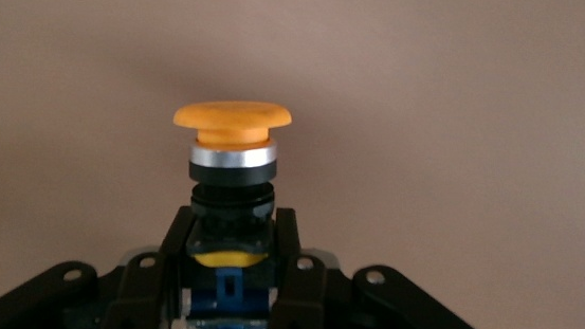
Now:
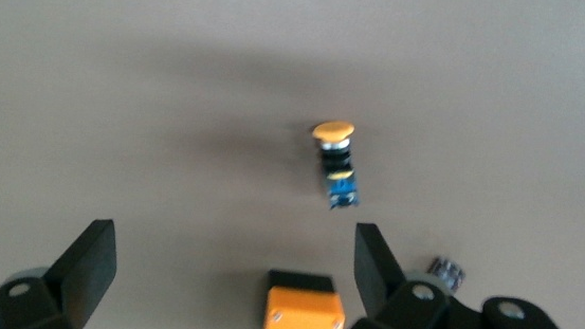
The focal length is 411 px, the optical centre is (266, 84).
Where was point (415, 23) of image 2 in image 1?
[572, 179]
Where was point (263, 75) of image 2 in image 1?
[418, 189]
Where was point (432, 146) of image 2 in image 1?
[558, 298]
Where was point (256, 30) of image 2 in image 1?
[424, 147]
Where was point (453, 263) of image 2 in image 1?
out of view
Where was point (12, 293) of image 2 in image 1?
on the gripper
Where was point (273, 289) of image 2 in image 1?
out of view
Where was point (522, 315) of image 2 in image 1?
on the gripper
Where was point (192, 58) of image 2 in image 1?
[358, 157]
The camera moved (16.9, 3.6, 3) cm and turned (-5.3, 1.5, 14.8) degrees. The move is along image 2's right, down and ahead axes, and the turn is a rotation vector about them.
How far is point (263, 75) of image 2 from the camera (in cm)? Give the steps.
Match in image 1: (418, 189)
Lens distortion: small
Without the rotation = (418, 189) rotated by (5.3, -1.5, -14.8) degrees = (420, 109)
Parallax in x = 420 - 263 = 157 px
Pixels from centre = 420 - 266 = 154 px
Depth = (focal length · move right - pixels from centre · move ahead) / parallax = (411 · 16.9 - 154 · 3) / 157 = (6945.9 - 462) / 157 = 6483.9 / 157 = 41.3 cm
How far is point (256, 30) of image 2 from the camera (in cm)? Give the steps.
Match in image 1: (424, 147)
Lens distortion: small
Without the rotation = (424, 147) rotated by (5.3, -1.5, -14.8) degrees = (417, 68)
Parallax in x = 417 - 256 = 161 px
Pixels from centre = 417 - 266 = 151 px
Depth = (focal length · move right - pixels from centre · move ahead) / parallax = (411 · 16.9 - 151 · 3) / 161 = (6945.9 - 453) / 161 = 6492.9 / 161 = 40.3 cm
